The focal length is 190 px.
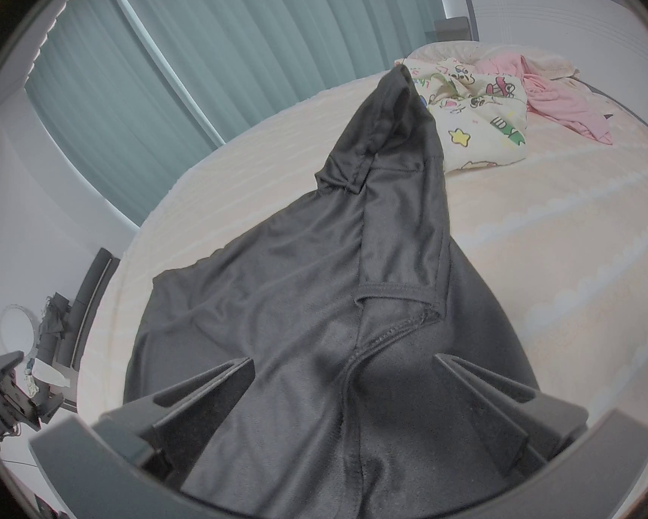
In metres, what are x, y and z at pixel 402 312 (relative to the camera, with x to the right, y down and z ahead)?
(0.051, 0.035, 0.120)

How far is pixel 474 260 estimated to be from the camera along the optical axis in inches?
4.84

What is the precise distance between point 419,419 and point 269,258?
0.188 metres

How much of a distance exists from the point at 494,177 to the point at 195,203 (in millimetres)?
655

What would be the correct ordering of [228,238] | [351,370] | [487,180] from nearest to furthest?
[351,370] < [487,180] < [228,238]

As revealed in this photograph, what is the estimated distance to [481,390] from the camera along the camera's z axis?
4.7 cm

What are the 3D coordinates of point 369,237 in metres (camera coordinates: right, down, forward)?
(0.039, -0.019, 0.162)

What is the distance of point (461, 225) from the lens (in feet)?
0.466

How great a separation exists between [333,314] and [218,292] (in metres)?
0.151

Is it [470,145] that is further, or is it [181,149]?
[181,149]

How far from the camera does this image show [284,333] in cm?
15.0

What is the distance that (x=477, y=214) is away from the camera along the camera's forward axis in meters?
0.141

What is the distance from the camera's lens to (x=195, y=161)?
4.512ft

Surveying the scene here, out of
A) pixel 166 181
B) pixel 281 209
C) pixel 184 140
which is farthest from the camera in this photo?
pixel 166 181

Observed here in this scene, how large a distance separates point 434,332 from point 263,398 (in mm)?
132

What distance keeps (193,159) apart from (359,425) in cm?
192.3

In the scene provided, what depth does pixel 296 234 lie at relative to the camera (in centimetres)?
20.7

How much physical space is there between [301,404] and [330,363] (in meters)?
0.036

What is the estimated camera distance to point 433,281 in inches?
4.80

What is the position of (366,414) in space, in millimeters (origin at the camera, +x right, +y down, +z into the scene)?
(24, 92, 96)

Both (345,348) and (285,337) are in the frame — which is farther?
(285,337)

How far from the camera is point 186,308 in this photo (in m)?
0.228

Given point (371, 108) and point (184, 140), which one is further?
point (184, 140)
